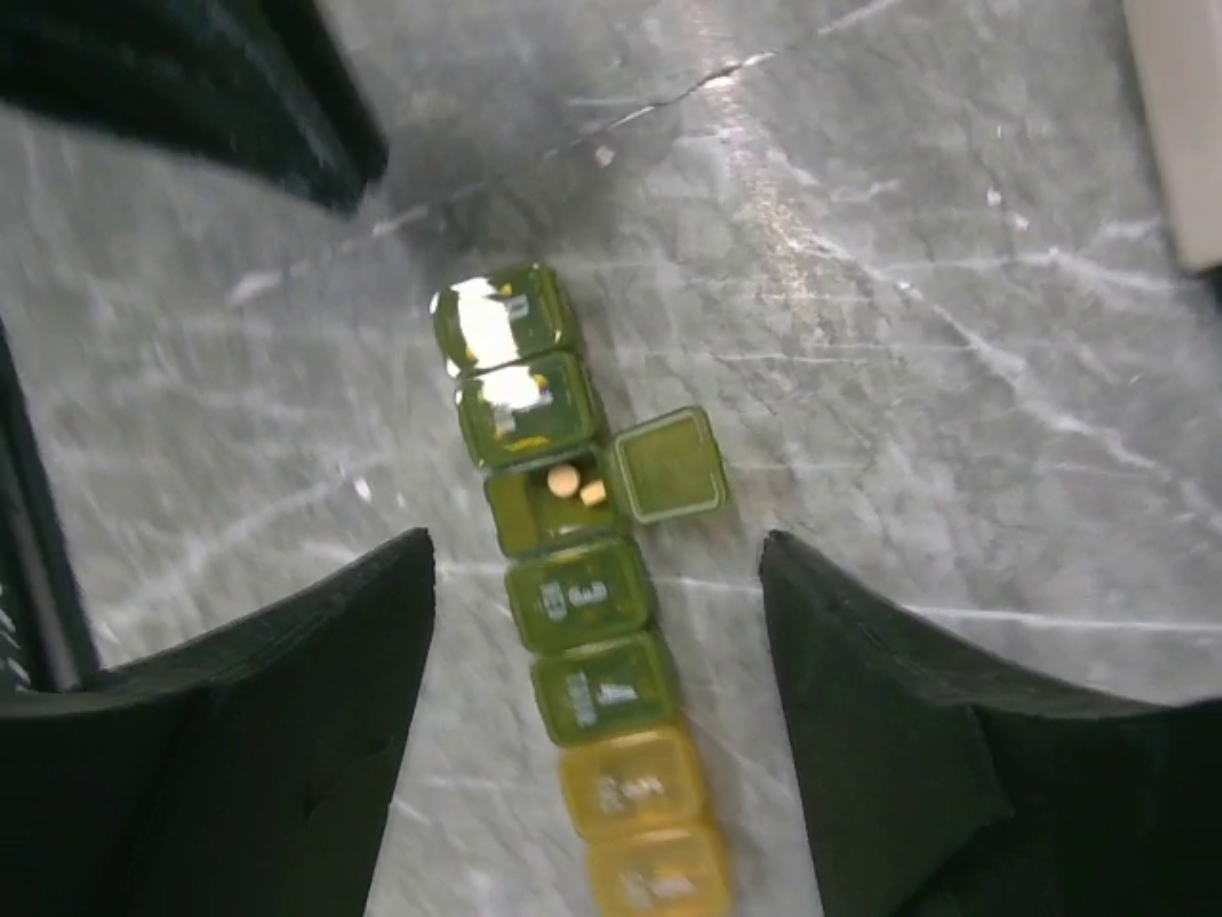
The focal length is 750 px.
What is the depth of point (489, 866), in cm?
26.0
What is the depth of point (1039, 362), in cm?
22.0
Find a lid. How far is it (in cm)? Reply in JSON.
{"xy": [667, 467], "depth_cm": 20.8}
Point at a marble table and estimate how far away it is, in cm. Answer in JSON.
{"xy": [953, 289], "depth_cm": 22.4}
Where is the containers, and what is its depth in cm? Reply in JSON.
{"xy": [573, 591], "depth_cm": 22.6}
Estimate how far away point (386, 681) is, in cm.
11.7
